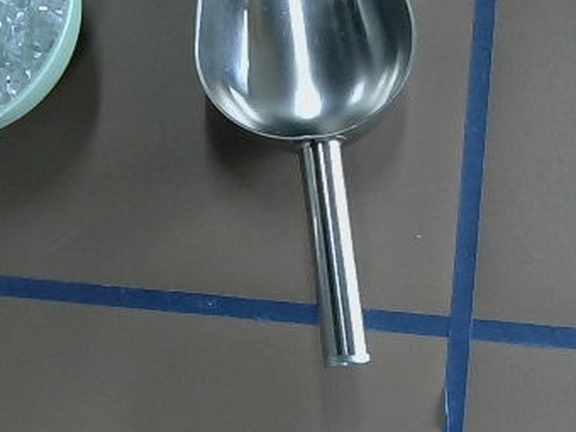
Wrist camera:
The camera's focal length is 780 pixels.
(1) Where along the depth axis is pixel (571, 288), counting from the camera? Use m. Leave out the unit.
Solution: 0.361
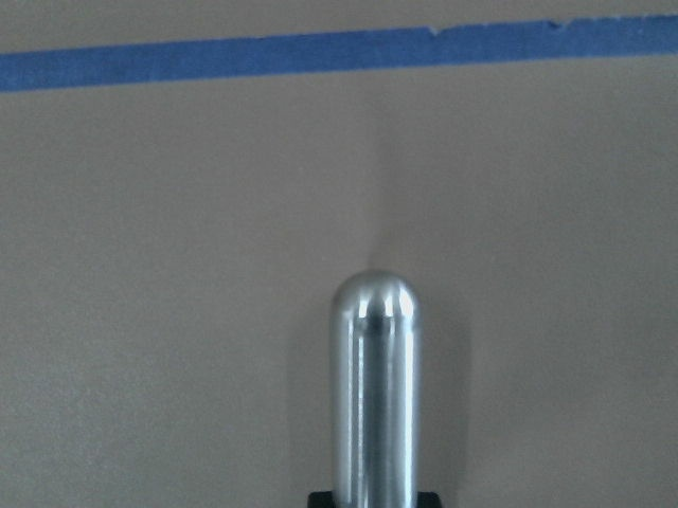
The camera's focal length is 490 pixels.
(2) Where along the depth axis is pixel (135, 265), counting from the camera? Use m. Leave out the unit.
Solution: 0.147
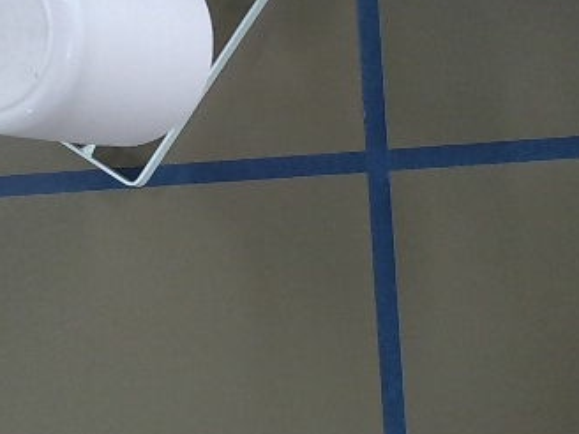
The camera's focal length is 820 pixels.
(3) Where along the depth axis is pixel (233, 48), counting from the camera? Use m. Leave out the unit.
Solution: 0.379
